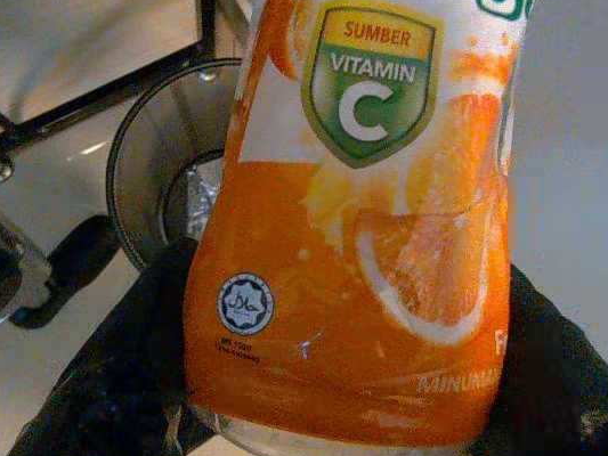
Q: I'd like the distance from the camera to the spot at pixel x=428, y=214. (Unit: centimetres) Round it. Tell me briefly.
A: Around 6 centimetres.
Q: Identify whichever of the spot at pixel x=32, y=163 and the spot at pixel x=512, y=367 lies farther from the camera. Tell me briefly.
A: The farther one is the spot at pixel x=32, y=163.
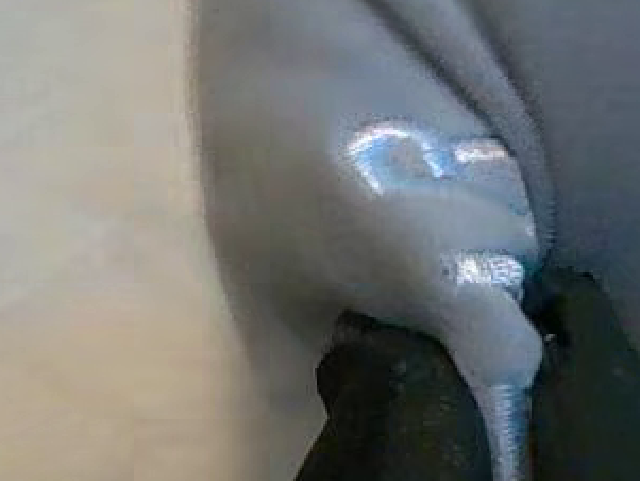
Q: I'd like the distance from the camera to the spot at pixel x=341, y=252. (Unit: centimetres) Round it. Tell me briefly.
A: Around 9 centimetres.
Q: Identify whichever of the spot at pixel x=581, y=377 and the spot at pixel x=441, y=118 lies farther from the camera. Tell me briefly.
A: The farther one is the spot at pixel x=441, y=118.
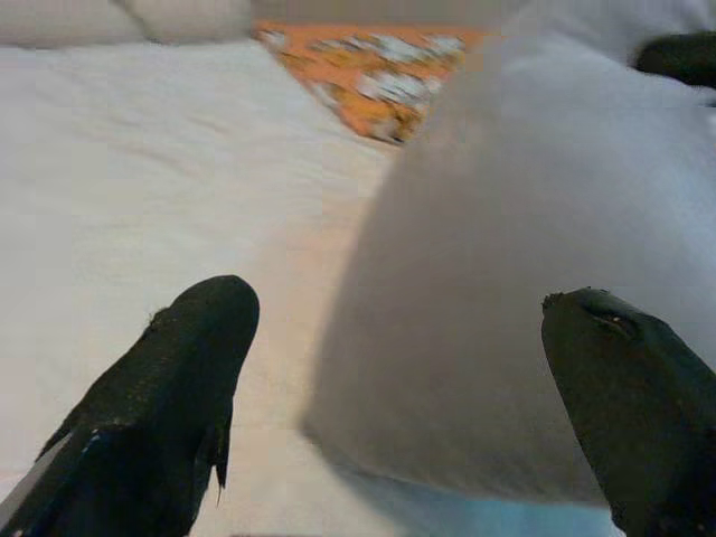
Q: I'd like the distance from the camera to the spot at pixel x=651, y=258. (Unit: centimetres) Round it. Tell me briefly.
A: Around 14 centimetres.
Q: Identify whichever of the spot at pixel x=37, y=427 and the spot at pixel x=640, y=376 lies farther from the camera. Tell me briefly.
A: The farther one is the spot at pixel x=37, y=427.
